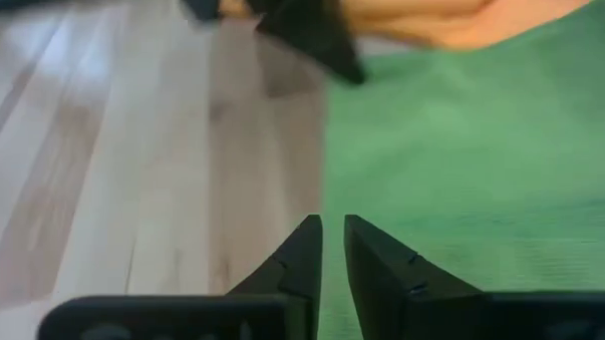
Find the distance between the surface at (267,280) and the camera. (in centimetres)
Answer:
It's 6.3 cm away.
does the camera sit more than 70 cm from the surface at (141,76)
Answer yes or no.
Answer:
no
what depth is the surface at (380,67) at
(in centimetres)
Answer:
Around 25.0 cm.
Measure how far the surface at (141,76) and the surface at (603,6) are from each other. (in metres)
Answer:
They're about 0.381 m apart.
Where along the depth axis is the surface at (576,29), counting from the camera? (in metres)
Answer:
0.244 m from the camera.
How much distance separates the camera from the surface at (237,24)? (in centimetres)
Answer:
About 31.8 cm from the camera.
